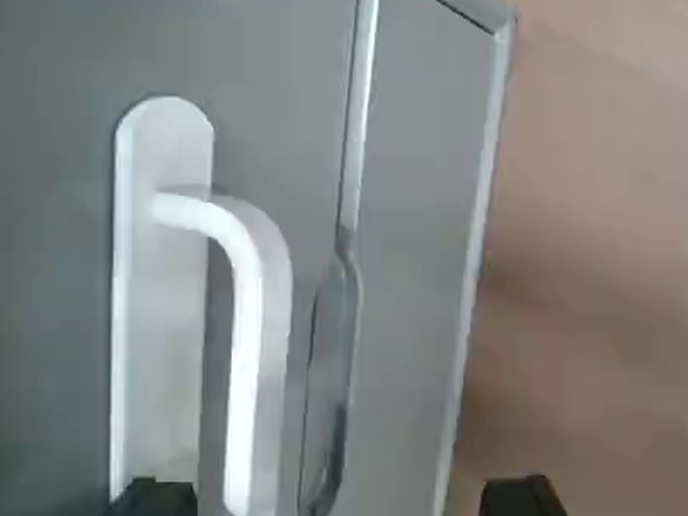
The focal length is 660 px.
* **camera-to-surface at (x=378, y=477) distance:** 31 cm.
* **deeper object, the surface at (x=215, y=58) vs the surface at (x=326, y=452):** The surface at (x=326, y=452).
* **depth difference (the surface at (x=602, y=5) farther than the surface at (x=409, y=230)):** 5 cm.
* **closer one (the surface at (x=530, y=131), the surface at (x=368, y=385)):** The surface at (x=368, y=385).
* **distance from the surface at (x=409, y=230) to the surface at (x=378, y=477):** 12 cm.
